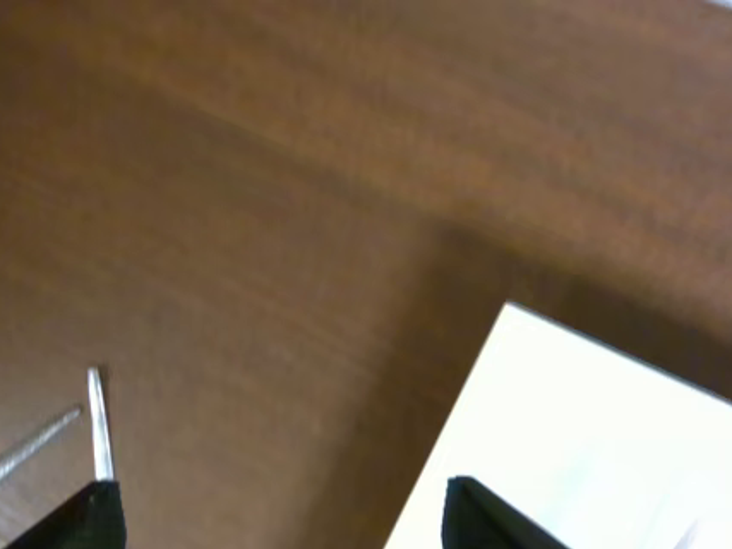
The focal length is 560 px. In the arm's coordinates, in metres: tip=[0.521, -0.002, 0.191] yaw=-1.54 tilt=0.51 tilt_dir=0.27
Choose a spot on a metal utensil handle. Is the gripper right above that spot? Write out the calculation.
Metal utensil handle: at (24, 448)
Spot straight below the gripper: (336, 388)
Offset right in the image: about -0.176 m
Offset up in the image: about -0.040 m
Image right, in the arm's axes = (cos(yaw), sin(yaw)) = (cos(-1.54), sin(-1.54)) = (0.031, -1.000)
Image up, in the arm's axes = (-sin(yaw), cos(yaw)) = (1.000, 0.031)
Move = offset right * image right + offset up * image up = -0.176 * (0.031, -1.000) + (-0.040) * (1.000, 0.031) = (-0.045, 0.175) m
Target = tip + move = (0.521, -0.002) + (-0.045, 0.175) = (0.476, 0.173) m
Length of the move = sqrt((-0.045)^2 + 0.175^2) = 0.181 m
Lined up (within 0.02 m)? 0.181 >= 0.02, so no
